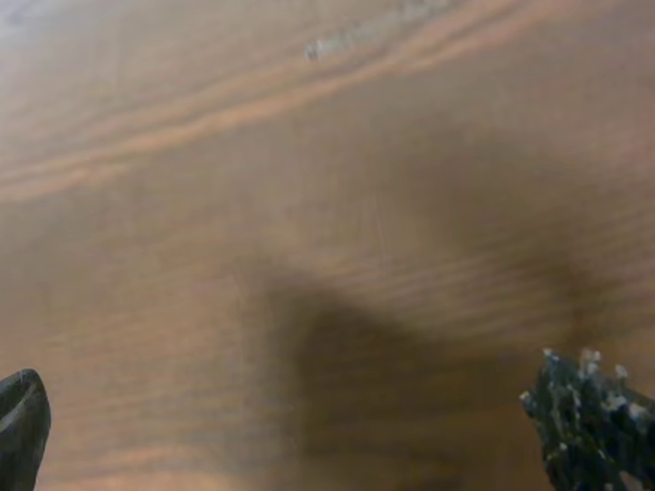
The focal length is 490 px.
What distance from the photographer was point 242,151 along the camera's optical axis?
0.250m

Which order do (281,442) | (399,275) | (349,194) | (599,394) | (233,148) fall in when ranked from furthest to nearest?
(233,148)
(349,194)
(399,275)
(281,442)
(599,394)

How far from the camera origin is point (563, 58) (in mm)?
231

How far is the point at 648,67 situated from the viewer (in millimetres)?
218

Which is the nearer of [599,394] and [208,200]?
[599,394]

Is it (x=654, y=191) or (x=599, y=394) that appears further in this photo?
(x=654, y=191)

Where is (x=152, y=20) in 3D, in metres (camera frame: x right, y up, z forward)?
(-0.128, 0.166, 0.340)

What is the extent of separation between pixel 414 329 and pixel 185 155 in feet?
0.509

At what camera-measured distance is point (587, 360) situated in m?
0.166

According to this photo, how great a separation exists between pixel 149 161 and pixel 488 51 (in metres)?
0.186

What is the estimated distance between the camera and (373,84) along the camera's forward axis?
0.252m

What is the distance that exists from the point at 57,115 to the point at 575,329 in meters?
0.322

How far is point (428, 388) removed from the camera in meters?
0.172

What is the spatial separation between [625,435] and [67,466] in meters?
0.195

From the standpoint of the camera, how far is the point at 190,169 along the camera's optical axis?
0.829 ft

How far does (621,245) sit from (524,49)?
110 millimetres

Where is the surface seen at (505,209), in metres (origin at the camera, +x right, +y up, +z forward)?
(0.069, 0.014, 0.199)

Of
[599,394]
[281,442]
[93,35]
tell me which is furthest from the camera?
[93,35]

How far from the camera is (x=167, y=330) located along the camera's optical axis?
206mm

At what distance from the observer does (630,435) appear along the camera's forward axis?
2.75 inches

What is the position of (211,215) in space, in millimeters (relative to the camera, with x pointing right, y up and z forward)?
(-57, 15, 233)

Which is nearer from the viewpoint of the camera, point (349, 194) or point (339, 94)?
point (349, 194)

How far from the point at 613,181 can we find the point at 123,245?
0.218 m
